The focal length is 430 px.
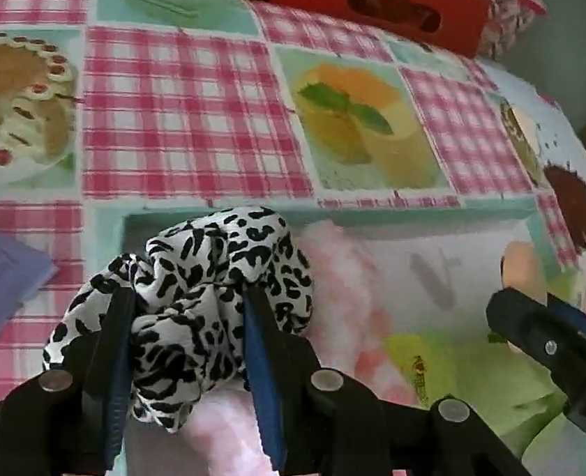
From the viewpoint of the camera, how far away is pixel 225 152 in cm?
22.4

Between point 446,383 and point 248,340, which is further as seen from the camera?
point 446,383

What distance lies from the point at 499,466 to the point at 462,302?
198 millimetres

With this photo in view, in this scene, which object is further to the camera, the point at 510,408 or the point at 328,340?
the point at 510,408

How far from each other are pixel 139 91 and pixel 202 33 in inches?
2.82

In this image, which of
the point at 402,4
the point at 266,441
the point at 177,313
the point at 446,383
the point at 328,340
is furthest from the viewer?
the point at 402,4

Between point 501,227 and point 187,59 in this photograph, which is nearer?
point 187,59

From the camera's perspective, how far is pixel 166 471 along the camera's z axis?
0.144 metres

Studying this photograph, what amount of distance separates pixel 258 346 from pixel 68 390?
0.144ft

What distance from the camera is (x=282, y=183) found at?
23.1cm

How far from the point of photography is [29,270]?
0.148 meters

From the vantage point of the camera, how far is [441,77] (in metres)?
0.365

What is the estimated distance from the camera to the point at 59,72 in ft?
0.652

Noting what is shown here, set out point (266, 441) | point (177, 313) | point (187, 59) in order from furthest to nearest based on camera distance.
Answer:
point (187, 59)
point (177, 313)
point (266, 441)

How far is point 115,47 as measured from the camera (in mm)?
220

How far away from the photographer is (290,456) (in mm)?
73

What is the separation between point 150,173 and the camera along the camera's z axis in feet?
0.652

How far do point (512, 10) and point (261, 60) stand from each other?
0.544 metres

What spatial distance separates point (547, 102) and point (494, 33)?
7.83 inches

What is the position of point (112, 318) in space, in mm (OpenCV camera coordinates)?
(-43, 21, 98)

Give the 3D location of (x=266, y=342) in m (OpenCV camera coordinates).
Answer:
(-0.005, 0.024, 0.099)

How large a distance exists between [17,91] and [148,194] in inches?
3.76

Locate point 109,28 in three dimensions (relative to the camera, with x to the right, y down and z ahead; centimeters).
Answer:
(-10.9, -13.0, 22.4)
